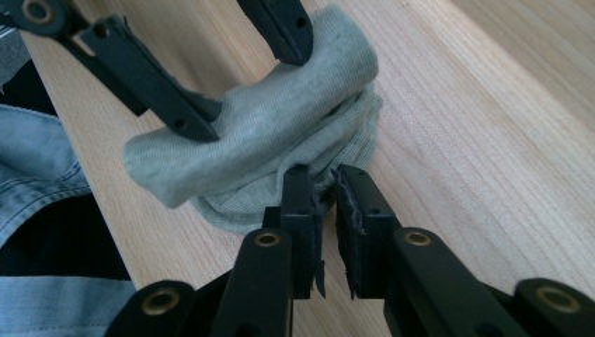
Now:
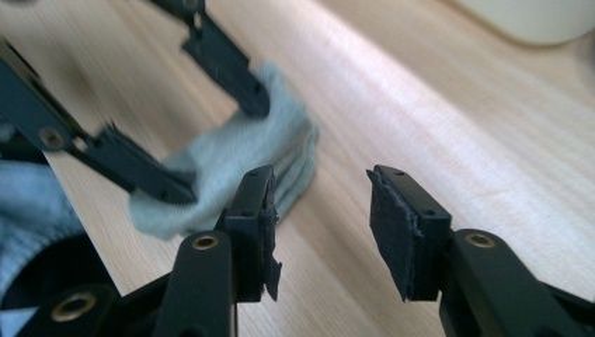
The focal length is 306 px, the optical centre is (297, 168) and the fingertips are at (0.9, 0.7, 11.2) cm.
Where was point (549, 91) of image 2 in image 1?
out of view
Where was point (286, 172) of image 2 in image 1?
[343, 149]
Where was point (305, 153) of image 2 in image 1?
[365, 131]
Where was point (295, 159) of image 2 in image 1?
[353, 135]
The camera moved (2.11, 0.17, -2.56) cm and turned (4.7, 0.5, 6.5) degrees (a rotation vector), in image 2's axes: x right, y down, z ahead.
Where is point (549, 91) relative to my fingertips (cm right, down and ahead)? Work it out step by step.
In image 1: out of view, so can't triangulate
Depth by eye ≈ 13.8 cm
Right of the camera = (x − centre x) × depth ÷ focal length = (549 − 297) × 13.8 ÷ 306 = 11.4 cm
Down from the camera = (y − centre y) × depth ÷ focal length = (91 − 168) × 13.8 ÷ 306 = -3.5 cm
Offset = (right, down, depth) − fingertips = (11.4, -3.5, 13.8) − (0.9, 0.7, 11.2) = (10.5, -4.2, 2.6) cm
Between the fingers? no
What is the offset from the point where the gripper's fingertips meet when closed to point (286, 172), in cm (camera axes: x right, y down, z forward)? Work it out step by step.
In image 1: (343, 149)
Lens distortion: small
With the camera's turn undone = (343, 149) rotated by (-4.7, -0.5, -6.5) degrees = (339, 169)
Parallax in x = 339 − 286 = 53 px
Pixels from centre = 339 − 297 = 42 px
Depth = (focal length × move right − pixels from centre × move ahead) ÷ parallax = (306 × 2.11 − 42 × (-2.56)) ÷ 53 = (645.66 − (-107.52)) ÷ 53 = 753.18 ÷ 53 = 14.2 cm
Right of the camera = (x − centre x) × depth ÷ focal length = (286 − 297) × 14.2 ÷ 306 = -0.5 cm
Down from the camera = (y − centre y) × depth ÷ focal length = (172 − 168) × 14.2 ÷ 306 = 0.2 cm
Offset = (right, down, depth) − fingertips = (-0.5, 0.2, 14.2) − (0.9, 0.7, 11.2) = (-1.4, -0.5, 3.0) cm
Between the fingers? no
